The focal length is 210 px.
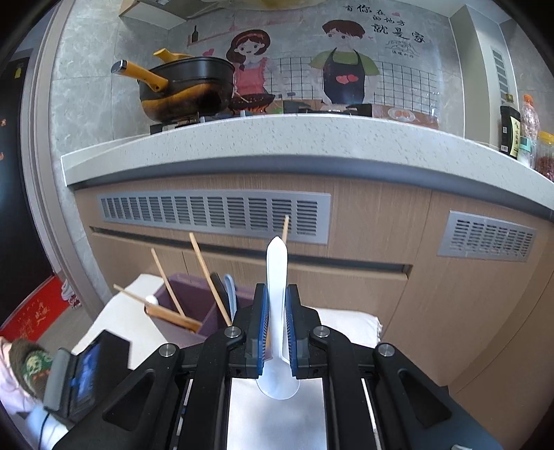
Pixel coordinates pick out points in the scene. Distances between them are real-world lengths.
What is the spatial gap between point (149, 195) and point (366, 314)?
487 millimetres

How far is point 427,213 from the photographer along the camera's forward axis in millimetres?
258

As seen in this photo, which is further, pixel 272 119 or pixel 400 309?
pixel 400 309

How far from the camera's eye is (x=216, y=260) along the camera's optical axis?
1.322 ft

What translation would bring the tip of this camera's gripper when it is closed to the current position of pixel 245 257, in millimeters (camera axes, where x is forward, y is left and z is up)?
(261, 57, -4)

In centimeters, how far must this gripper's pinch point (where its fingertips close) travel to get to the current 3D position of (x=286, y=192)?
20.0

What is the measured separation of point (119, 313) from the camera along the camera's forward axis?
13.90 inches

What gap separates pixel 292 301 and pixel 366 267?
0.918 feet

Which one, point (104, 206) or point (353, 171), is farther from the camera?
point (104, 206)

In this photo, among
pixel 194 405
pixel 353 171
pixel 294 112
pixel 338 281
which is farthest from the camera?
pixel 294 112

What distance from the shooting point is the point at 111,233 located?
0.50 meters

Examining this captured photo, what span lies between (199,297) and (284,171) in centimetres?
22.5

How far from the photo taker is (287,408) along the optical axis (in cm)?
21.4

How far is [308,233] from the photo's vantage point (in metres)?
0.32

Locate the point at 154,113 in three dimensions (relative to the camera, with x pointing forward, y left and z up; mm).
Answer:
(479, 360, 358)

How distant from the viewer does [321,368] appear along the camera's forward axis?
0.07 meters

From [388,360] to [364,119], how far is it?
0.801 ft

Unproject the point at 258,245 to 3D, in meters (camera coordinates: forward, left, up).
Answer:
(0.357, 0.029, -0.018)

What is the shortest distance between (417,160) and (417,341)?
406mm

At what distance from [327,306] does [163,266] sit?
383 mm

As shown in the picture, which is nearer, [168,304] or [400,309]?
[168,304]

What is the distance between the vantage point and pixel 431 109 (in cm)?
56.4

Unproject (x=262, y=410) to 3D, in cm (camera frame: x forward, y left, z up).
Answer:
(21.4, 1.8, -23.5)

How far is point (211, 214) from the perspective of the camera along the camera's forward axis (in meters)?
0.36

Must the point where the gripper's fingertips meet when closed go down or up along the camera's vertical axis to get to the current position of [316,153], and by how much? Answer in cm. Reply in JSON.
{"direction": "up", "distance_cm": 13.7}

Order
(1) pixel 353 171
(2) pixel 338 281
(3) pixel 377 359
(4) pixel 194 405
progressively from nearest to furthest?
(4) pixel 194 405 < (3) pixel 377 359 < (1) pixel 353 171 < (2) pixel 338 281

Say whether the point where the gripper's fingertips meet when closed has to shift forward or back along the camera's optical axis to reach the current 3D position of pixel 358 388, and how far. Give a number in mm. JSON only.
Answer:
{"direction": "back", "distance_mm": 80}
